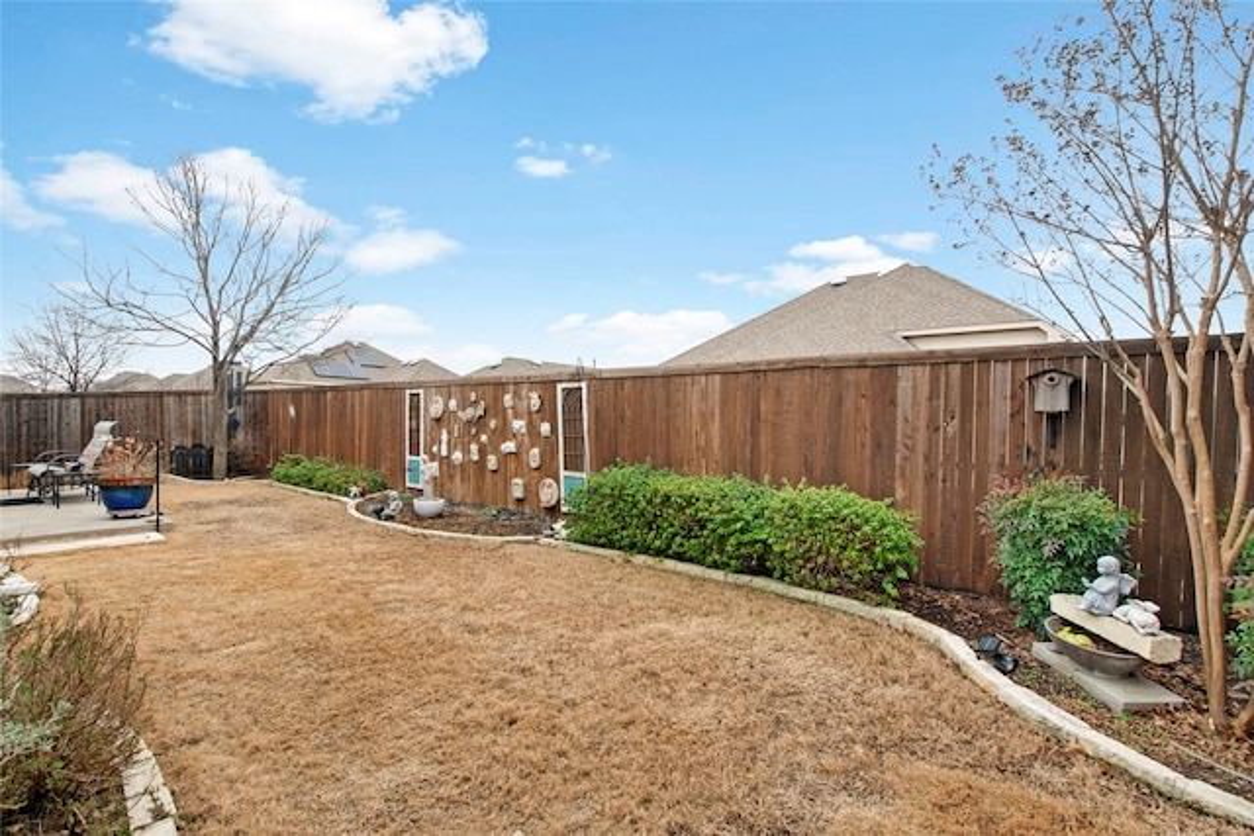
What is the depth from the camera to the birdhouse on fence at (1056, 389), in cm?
379.3
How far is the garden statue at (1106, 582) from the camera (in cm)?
289.5
